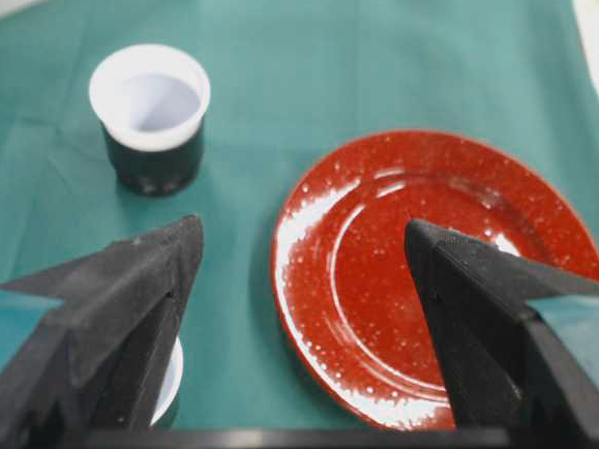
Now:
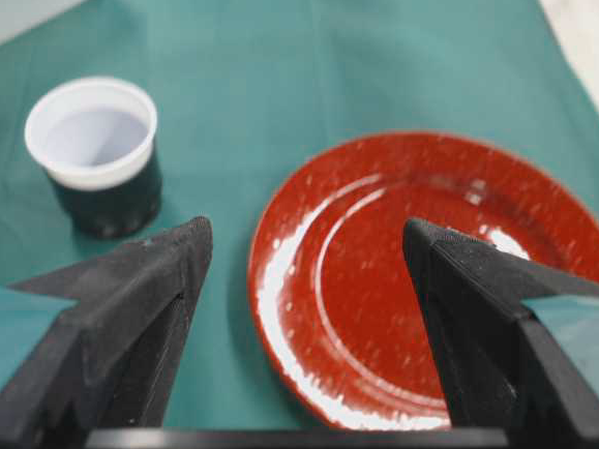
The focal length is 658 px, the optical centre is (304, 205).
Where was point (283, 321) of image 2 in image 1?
[298, 294]
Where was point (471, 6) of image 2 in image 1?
[511, 12]
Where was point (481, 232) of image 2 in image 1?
[487, 234]
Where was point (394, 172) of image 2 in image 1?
[416, 168]
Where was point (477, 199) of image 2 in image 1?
[488, 204]
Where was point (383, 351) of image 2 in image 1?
[383, 333]
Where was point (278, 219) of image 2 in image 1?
[305, 199]
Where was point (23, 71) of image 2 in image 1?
[81, 22]
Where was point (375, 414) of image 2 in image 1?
[370, 390]
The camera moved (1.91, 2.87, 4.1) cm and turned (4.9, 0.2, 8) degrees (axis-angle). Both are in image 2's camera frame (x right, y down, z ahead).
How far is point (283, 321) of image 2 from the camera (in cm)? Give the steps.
In image 1: (298, 294)
Lens distortion: small
With the camera's turn undone = (298, 294) rotated by (-4.9, -0.2, -8) degrees = (312, 352)
Parallax in y = 352 - 321 = 31 px
Pixels from centre = 352 - 205 = 147 px
Depth = (focal length × move down - pixels from centre × move ahead) / parallax = (658 × 2.87 - 147 × 4.1) / 31 = (1888.46 - 602.7) / 31 = 1285.76 / 31 = 41.5 cm
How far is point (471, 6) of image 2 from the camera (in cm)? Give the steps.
In image 1: (511, 12)
Lens distortion: small
With the camera's turn undone = (511, 12) rotated by (-4.9, -0.2, -8) degrees = (480, 46)
Parallax in y = 46 - 6 = 40 px
Pixels from centre = 46 - 205 = -159 px
Depth = (focal length × move down - pixels from centre × move ahead) / parallax = (658 × 2.87 - (-159) × 4.1) / 40 = (1888.46 - (-651.9)) / 40 = 2540.36 / 40 = 63.5 cm
